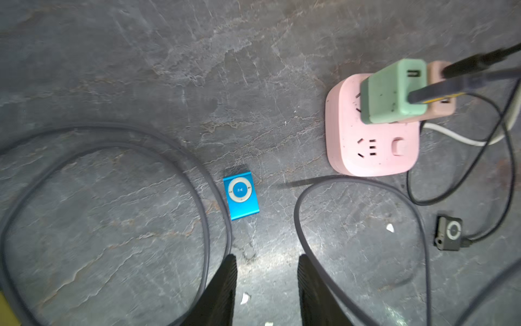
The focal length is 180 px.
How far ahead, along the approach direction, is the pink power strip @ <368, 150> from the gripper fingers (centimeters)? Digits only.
10.6

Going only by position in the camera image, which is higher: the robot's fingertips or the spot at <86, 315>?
the robot's fingertips

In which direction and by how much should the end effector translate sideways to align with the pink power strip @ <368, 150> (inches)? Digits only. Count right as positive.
+4.1

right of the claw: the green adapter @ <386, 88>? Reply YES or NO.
YES

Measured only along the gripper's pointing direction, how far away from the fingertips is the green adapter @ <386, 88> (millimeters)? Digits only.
96

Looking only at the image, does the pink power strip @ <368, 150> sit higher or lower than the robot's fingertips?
higher

